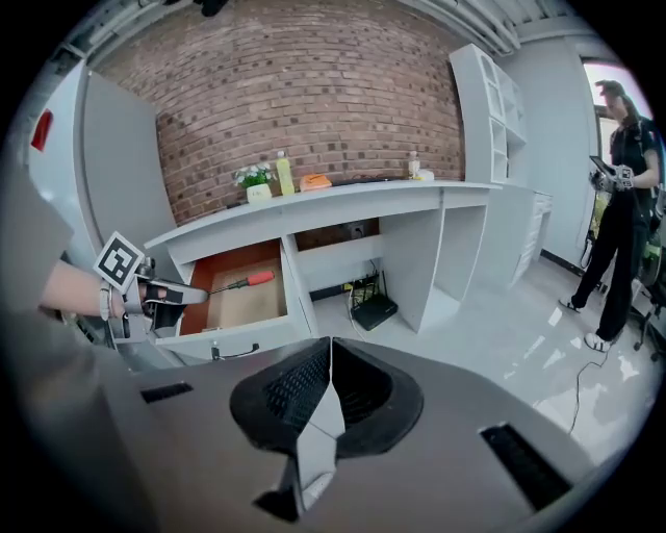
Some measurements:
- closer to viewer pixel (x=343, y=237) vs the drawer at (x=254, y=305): The drawer at (x=254, y=305)
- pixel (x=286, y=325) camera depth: 25 centimetres
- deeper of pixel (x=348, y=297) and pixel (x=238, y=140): Pixel (x=348, y=297)
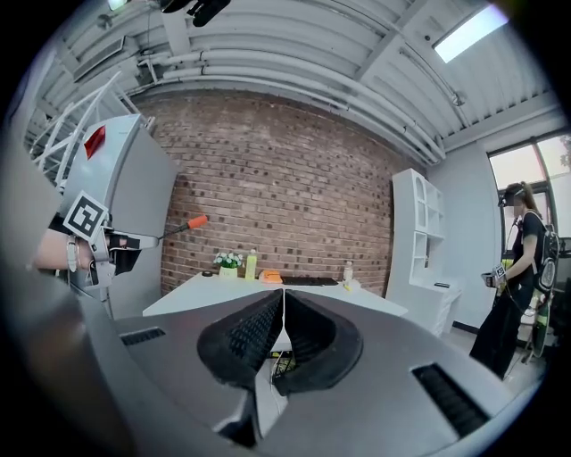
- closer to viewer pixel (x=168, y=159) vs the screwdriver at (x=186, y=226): The screwdriver at (x=186, y=226)
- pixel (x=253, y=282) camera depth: 86 centimetres
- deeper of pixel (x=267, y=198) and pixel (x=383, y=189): Pixel (x=383, y=189)
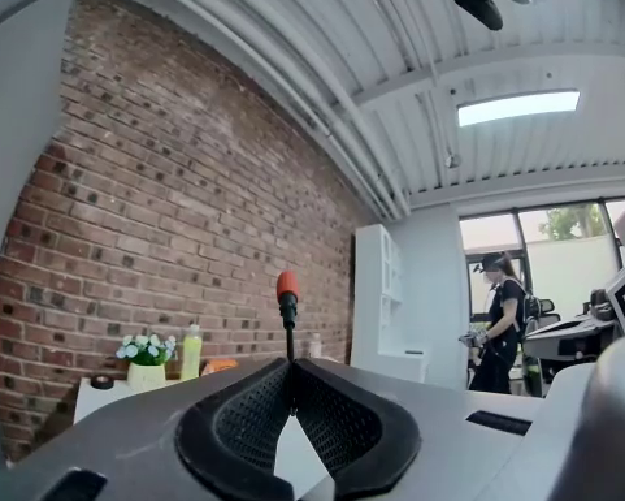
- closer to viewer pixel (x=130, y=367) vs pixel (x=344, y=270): Pixel (x=130, y=367)
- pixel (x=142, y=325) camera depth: 50 centimetres
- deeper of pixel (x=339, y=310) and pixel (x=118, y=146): Pixel (x=339, y=310)
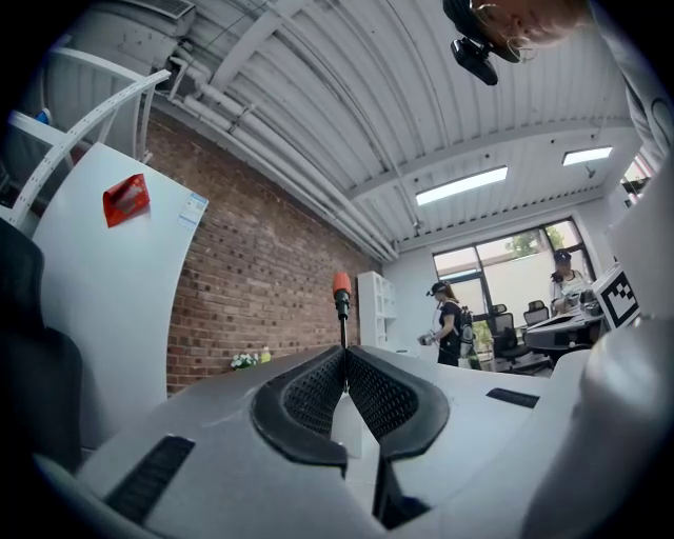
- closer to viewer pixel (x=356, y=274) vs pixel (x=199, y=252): Pixel (x=199, y=252)
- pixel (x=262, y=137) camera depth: 109 centimetres
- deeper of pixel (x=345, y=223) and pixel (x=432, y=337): Pixel (x=345, y=223)
